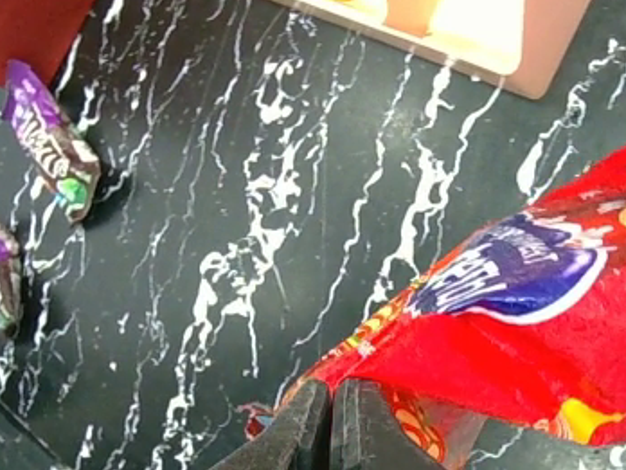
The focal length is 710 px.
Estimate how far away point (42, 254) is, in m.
0.58
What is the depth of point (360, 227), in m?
0.42
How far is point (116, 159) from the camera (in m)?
0.54
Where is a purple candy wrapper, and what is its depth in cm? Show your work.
Position in the image: (67, 161)
Endpoints: (30, 152), (71, 123)
Apparent size = √((71 - 30)² + (152 - 123)²) = 50 px
True size ≈ 3.8 cm
Depth = focal length · true size / apparent size = 710 · 3.8 / 50 = 54.0 cm
